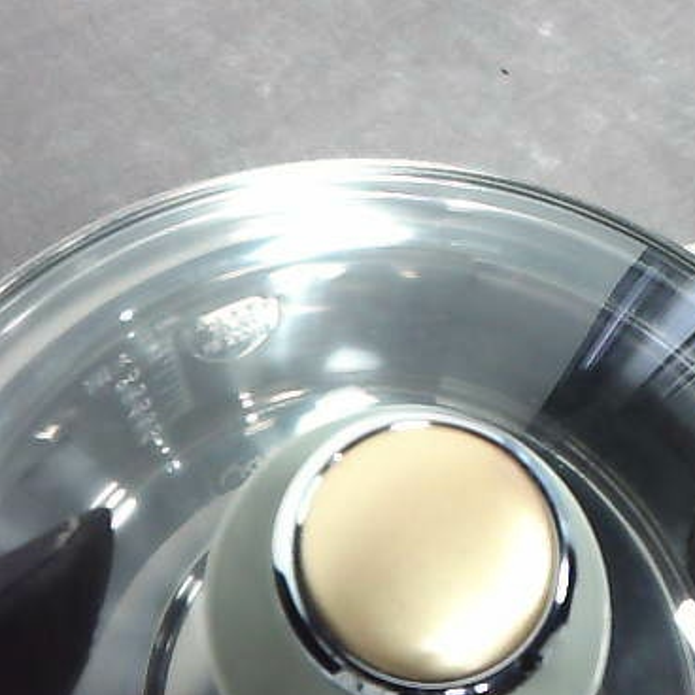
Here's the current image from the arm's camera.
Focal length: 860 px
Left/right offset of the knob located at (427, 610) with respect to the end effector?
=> My estimate is 0.4 cm to the right.
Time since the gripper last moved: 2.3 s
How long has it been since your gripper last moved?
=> 2.3 seconds
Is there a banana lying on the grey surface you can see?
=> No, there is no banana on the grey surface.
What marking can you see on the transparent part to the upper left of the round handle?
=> There is an oval emblem with raised, embossed detail.
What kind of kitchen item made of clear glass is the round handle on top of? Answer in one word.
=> Lid
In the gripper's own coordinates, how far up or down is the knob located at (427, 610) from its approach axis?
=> That's 0.9 cm down, gripper frame.
